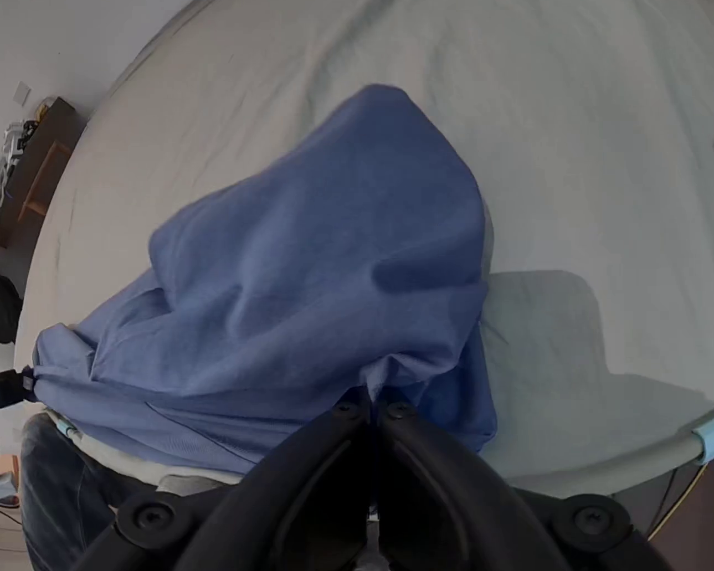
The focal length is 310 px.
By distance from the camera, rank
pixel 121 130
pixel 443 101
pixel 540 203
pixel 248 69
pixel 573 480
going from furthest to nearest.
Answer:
pixel 121 130 → pixel 248 69 → pixel 443 101 → pixel 540 203 → pixel 573 480

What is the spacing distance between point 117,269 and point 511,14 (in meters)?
0.439

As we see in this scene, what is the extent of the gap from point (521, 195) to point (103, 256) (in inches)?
17.13

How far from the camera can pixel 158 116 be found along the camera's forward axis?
37.6cm

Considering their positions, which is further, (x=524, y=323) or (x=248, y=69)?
(x=248, y=69)

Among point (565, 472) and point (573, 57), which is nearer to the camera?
point (565, 472)

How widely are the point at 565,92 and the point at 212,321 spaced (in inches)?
8.72

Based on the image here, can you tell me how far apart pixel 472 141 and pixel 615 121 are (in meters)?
0.084

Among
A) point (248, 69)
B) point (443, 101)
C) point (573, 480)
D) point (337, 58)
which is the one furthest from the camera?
point (248, 69)

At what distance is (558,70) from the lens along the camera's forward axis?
13.1cm

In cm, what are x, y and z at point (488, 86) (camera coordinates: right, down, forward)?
(7.7, -11.6, 14.8)

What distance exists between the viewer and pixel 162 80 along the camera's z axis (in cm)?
47.5

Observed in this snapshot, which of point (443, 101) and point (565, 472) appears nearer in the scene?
point (565, 472)

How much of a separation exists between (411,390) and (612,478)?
9.9cm

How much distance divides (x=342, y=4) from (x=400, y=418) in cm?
38.6

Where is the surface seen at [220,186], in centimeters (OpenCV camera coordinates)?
(-10.7, -7.5, 22.3)

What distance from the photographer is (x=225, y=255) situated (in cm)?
14.2

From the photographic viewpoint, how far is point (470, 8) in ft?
0.567

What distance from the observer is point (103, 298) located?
283 mm

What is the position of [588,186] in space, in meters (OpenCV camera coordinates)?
(0.108, -0.044, 0.115)

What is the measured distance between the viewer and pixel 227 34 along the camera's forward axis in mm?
384

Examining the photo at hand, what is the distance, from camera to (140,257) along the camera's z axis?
0.257 metres

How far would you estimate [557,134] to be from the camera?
12.5 cm
